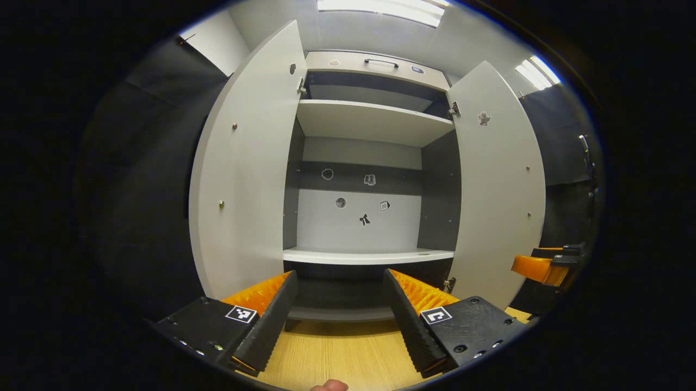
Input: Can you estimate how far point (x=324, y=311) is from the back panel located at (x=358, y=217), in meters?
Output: 0.379 m
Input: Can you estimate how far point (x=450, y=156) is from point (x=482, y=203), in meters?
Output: 0.209 m
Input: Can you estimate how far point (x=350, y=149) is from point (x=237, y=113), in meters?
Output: 0.483 m
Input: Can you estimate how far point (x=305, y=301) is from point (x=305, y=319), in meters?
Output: 0.083 m
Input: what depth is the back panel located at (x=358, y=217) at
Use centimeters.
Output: 61.9 cm
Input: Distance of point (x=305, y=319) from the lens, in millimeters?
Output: 341 mm
